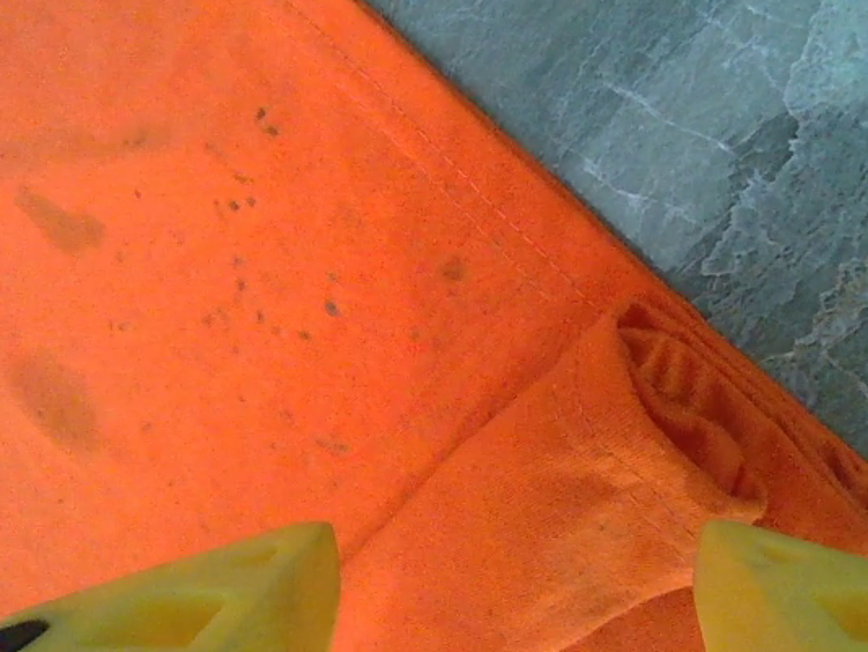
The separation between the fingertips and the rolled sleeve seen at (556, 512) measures 3 cm.
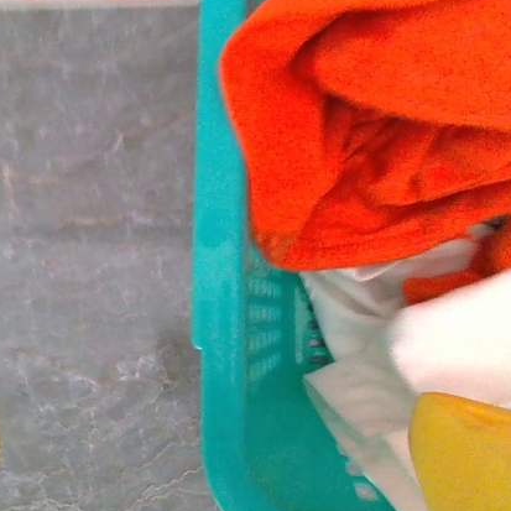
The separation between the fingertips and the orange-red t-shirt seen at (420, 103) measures 12 cm.
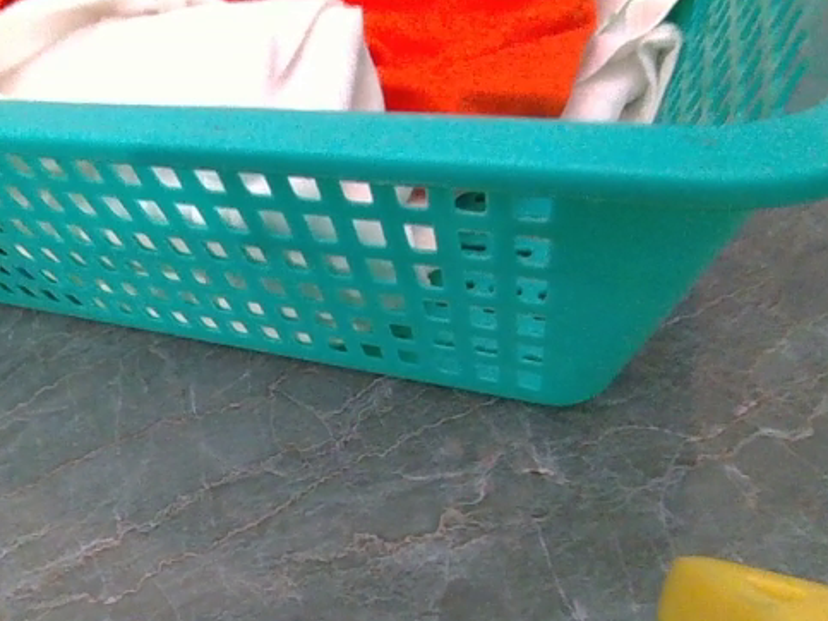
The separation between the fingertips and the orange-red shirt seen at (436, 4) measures 23 cm.
